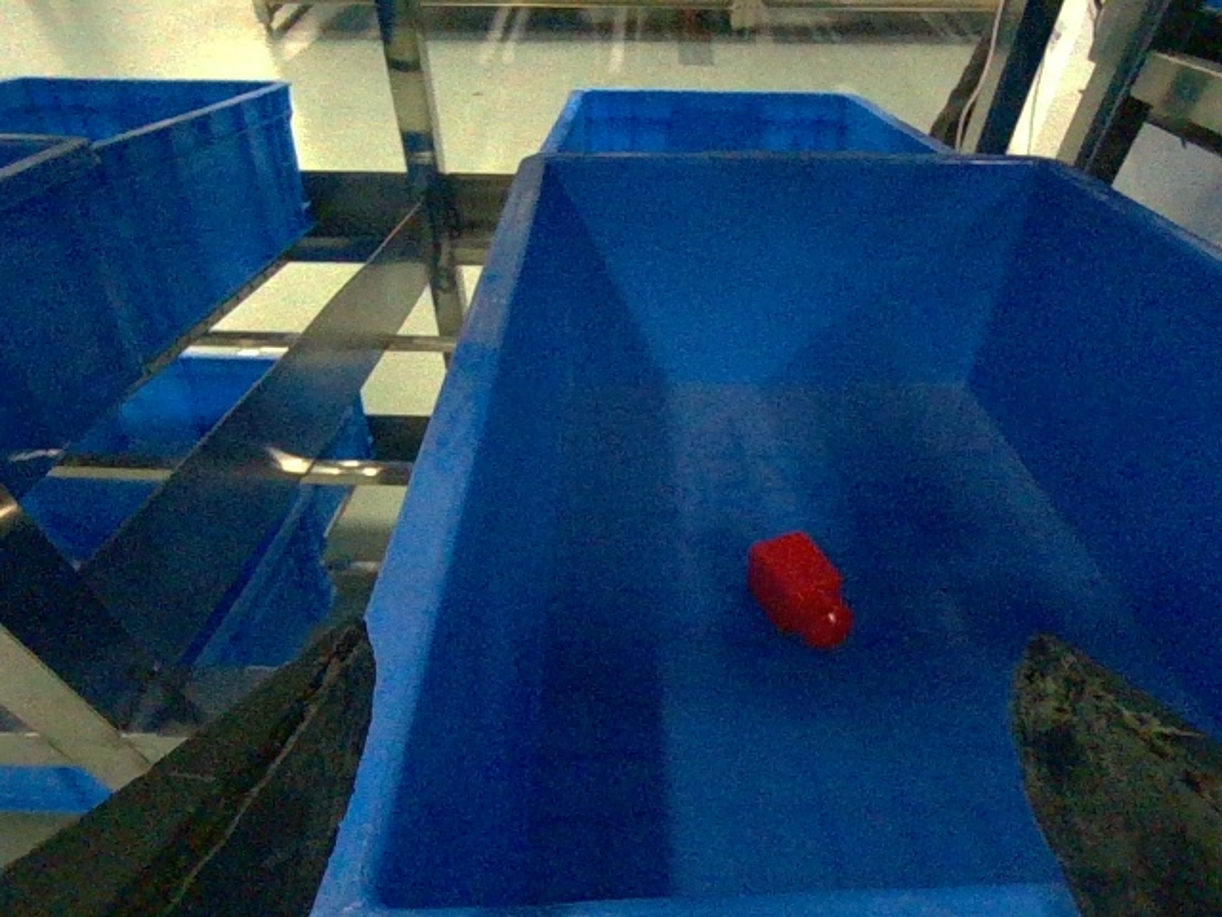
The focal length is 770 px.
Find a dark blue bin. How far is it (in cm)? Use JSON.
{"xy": [600, 119], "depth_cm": 88.9}
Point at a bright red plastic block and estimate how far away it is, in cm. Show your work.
Location: (791, 577)
Edges: (766, 541), (837, 642)
Span in the image = √((837 − 766)² + (642 − 541)²) = 123 px
Physical span ≈ 6.1 cm
Depth = focal length × physical span / span in the image = 770 × 6.1 / 123 = 38.2 cm
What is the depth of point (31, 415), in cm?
49.4
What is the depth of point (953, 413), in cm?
56.5
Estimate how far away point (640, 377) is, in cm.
58.9
